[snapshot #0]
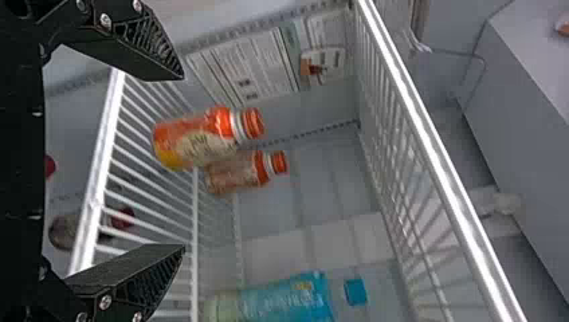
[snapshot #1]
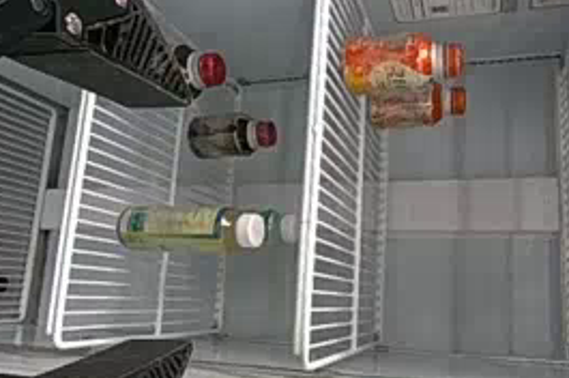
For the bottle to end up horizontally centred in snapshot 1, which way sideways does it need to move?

left

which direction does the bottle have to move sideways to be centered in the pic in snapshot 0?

right

